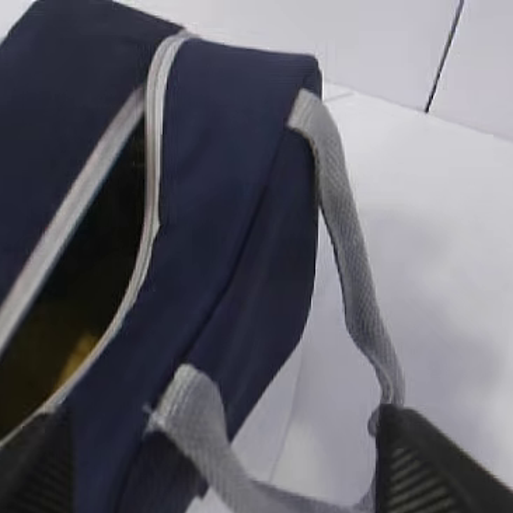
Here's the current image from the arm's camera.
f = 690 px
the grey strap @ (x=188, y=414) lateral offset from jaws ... 7 mm left
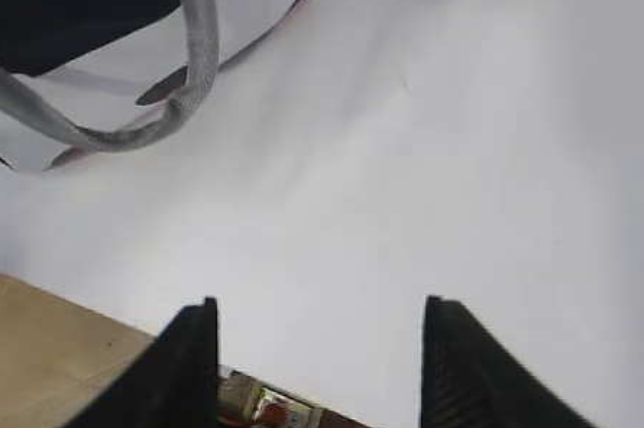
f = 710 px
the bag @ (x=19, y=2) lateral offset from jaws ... 114 mm left
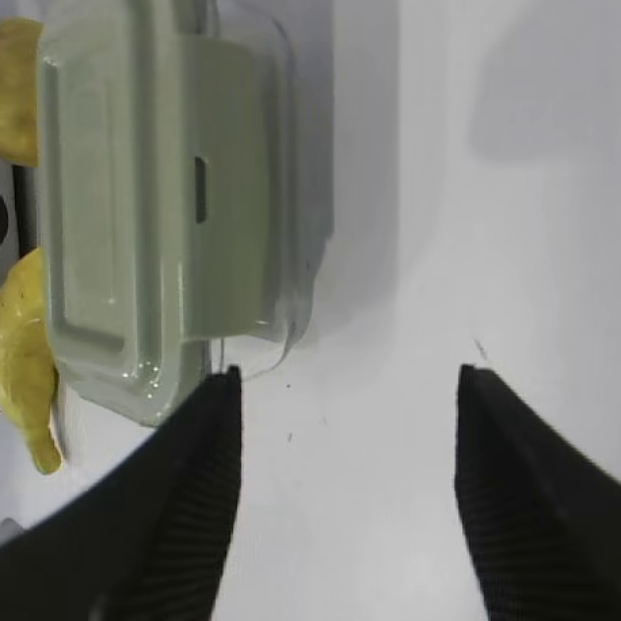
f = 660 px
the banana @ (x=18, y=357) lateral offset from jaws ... 175 mm left
